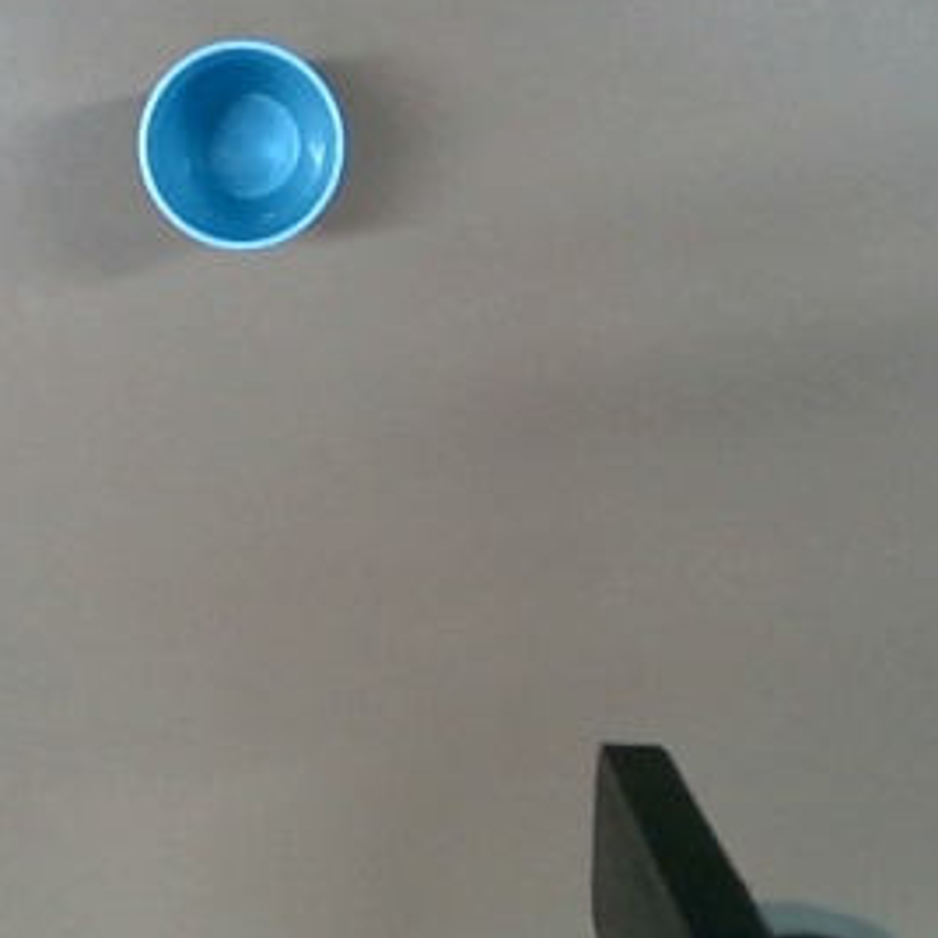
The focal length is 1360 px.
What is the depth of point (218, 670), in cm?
64.7
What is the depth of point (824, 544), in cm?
64.2
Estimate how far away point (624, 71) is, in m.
0.615
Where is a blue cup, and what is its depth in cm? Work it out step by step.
Pixel: (243, 138)
Edges: (141, 143), (344, 143)
Span in pixels = 344 − 141 = 203 px
Physical span ≈ 8.5 cm
Depth = focal length × physical span ÷ span in pixels = 1360 × 8.5 ÷ 203 = 56.9 cm
